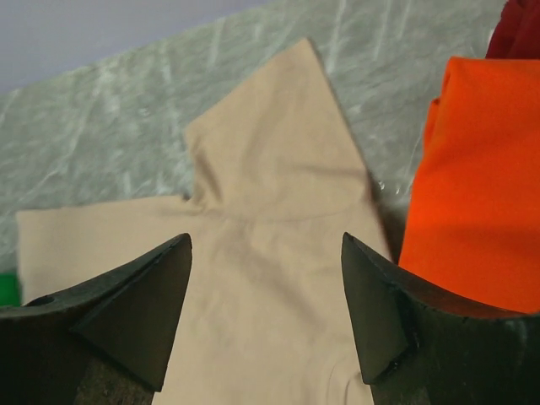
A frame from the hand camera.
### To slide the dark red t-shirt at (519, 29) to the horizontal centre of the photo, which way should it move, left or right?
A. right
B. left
B

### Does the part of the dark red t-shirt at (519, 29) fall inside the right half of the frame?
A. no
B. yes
B

